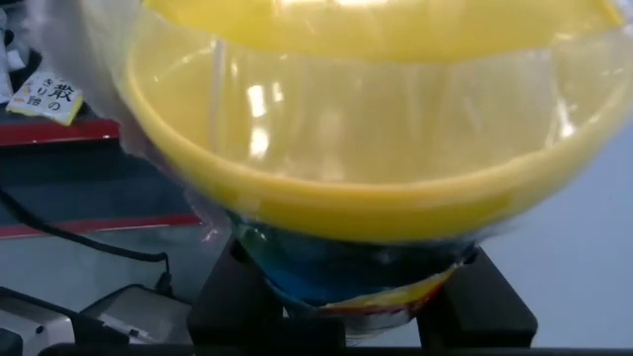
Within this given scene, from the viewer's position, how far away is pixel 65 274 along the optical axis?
37.34 inches

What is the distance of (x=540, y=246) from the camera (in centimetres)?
105.6

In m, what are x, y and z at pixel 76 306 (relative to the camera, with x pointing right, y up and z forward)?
(-0.689, -0.373, 0.948)

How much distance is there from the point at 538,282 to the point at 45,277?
1488 mm

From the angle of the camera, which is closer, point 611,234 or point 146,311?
point 146,311

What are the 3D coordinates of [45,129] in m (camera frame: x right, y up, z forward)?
(-0.490, 0.090, 0.596)

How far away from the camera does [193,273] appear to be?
997 millimetres

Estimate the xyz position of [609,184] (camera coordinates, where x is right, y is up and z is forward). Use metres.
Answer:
(1.043, -0.022, 1.136)

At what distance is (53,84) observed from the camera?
588 mm

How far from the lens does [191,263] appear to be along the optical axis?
1.007m

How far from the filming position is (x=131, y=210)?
3.076 ft

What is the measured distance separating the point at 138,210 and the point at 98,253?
0.193 meters

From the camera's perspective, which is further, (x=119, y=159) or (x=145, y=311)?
(x=119, y=159)

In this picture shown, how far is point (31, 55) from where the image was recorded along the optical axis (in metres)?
0.642

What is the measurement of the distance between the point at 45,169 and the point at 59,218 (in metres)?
0.165

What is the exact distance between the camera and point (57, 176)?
38.31 inches

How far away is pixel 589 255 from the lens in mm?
1047

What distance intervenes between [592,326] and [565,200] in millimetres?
397

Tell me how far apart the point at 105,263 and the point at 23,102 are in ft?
1.822

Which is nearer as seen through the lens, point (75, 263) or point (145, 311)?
point (145, 311)

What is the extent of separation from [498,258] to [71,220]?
1307 mm
